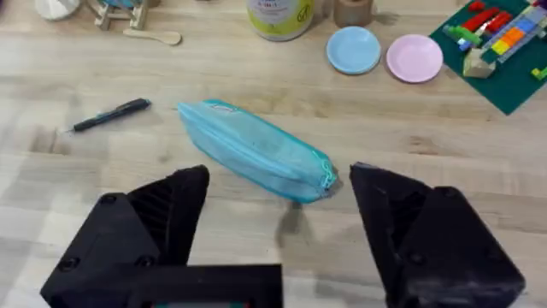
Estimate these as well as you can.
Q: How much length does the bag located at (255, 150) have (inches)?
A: 9.4 in.
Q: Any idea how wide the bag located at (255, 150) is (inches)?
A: Looks like 3.2 in.
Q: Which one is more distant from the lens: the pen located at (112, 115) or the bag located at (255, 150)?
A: I think the pen.
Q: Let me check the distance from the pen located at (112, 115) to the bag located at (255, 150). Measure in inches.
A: 11.2 in or so.
